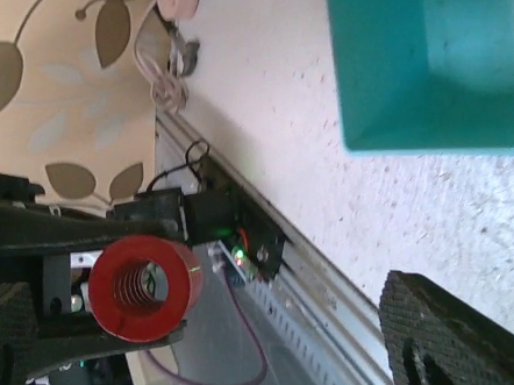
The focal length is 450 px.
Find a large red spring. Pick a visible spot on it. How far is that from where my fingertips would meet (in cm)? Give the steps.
Where the fingertips would meet: pixel (198, 299), depth ≈ 9.6 cm
Large red spring: pixel (129, 308), depth ≈ 13.4 cm
Forward = object depth - fingertip depth = 13.4 - 9.6 = 3.8 cm
Right of the fingertips ≈ -2.0 cm
Down from the fingertips ≈ 1.6 cm
Distance = sqrt(forward^2 + right^2 + down^2) = sqrt(3.8^2 + (-2.0)^2 + 1.6^2) = 4.6 cm
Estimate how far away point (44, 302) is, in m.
0.208
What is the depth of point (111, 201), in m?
0.868
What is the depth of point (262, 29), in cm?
45.8
